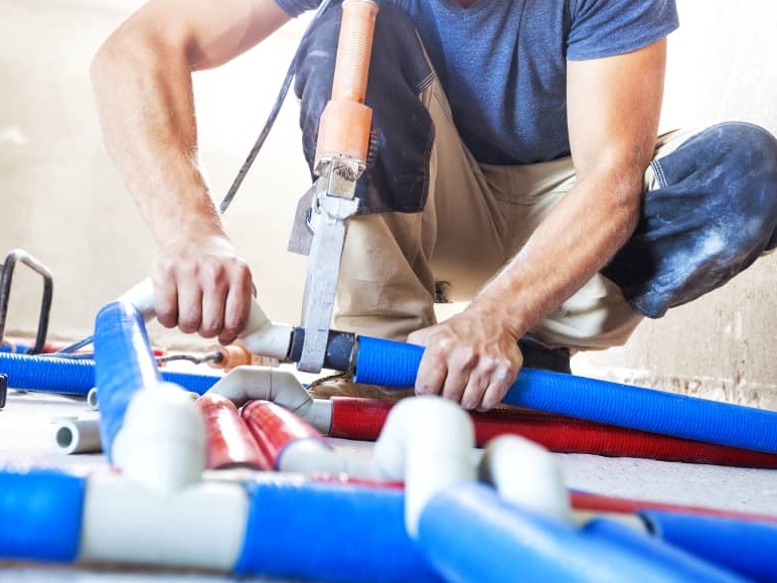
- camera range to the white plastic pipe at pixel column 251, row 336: 1.402 m
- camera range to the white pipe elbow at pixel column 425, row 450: 0.907 m
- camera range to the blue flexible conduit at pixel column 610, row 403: 1.483 m
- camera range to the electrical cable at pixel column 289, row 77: 1.754 m
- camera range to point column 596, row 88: 1.637 m
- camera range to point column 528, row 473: 0.864 m
